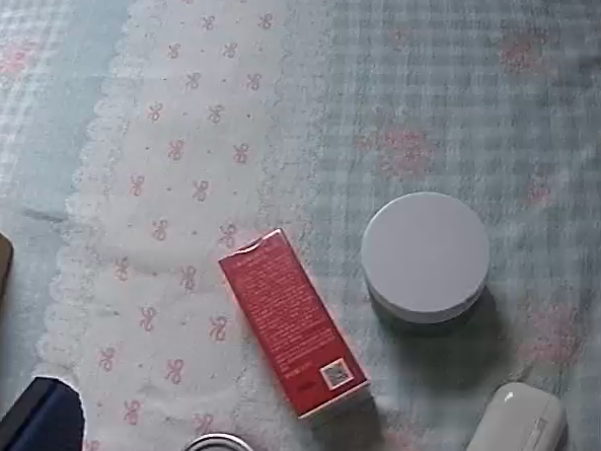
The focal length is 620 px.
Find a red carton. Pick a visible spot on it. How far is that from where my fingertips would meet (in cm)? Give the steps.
Where the fingertips would meet: at (344, 382), depth ≈ 12.9 cm
Red carton: at (294, 323), depth ≈ 32.7 cm
Forward = object depth - fingertip depth = 32.7 - 12.9 = 19.8 cm
Right of the fingertips ≈ -2.5 cm
Down from the fingertips ≈ 2.3 cm
Straight-line distance = sqrt(forward^2 + right^2 + down^2) = sqrt(19.8^2 + (-2.5)^2 + 2.3^2) = 20.1 cm
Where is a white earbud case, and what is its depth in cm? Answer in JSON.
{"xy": [517, 440], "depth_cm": 30.2}
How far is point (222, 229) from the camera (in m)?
0.398
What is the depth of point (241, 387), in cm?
35.3
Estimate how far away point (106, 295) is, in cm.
38.7
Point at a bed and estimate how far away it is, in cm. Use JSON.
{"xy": [340, 24], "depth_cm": 46.4}
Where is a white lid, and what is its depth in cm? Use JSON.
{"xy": [426, 257], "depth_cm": 32.1}
